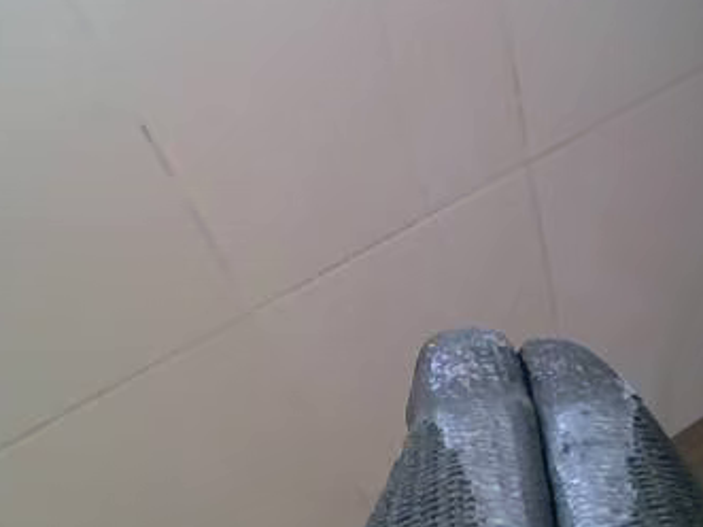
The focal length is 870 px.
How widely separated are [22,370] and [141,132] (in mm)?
144

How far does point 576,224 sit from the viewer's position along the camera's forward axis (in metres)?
0.570

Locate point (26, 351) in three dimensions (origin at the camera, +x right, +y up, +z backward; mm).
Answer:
(-161, -44, -452)

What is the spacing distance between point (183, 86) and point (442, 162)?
156 millimetres

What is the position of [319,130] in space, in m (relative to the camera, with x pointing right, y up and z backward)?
(-0.016, 0.066, -0.439)

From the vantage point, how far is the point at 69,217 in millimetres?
414

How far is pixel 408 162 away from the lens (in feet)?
1.560

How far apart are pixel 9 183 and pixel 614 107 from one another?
1.105 ft

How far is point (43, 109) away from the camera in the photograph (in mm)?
379

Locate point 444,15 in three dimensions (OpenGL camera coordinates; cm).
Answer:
(4.6, 12.3, -42.8)

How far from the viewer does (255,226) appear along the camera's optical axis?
0.460m

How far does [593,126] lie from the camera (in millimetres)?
520

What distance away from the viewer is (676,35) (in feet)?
1.644

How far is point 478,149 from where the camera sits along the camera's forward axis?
1.614 feet

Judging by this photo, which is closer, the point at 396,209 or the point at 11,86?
the point at 11,86

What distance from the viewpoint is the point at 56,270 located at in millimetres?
429

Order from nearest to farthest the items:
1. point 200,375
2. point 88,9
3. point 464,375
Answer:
point 464,375 < point 88,9 < point 200,375

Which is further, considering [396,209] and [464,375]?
[396,209]

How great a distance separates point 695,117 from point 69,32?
390 mm

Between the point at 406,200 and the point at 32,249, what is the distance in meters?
0.194

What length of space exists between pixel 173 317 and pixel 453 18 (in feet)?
0.705

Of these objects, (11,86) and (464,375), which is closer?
(464,375)

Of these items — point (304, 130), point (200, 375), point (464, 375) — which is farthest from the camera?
point (200, 375)
